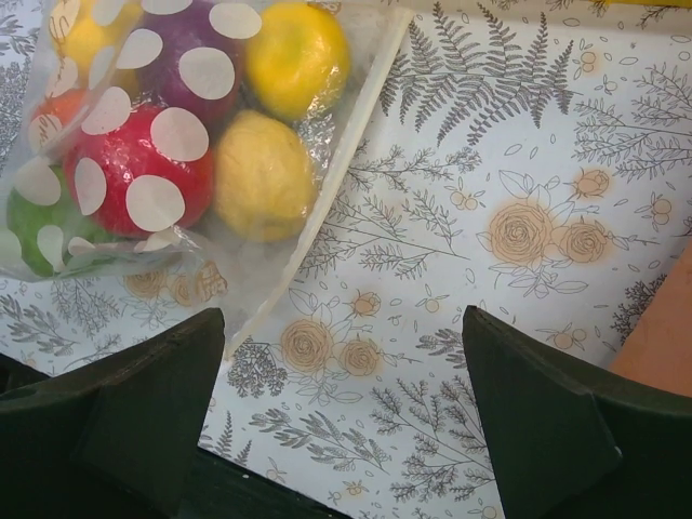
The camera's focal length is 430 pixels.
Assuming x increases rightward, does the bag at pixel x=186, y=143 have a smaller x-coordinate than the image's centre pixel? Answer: Yes
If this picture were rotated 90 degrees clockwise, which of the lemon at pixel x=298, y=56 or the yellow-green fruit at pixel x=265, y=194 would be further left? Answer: The yellow-green fruit
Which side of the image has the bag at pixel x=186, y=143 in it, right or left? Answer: Left
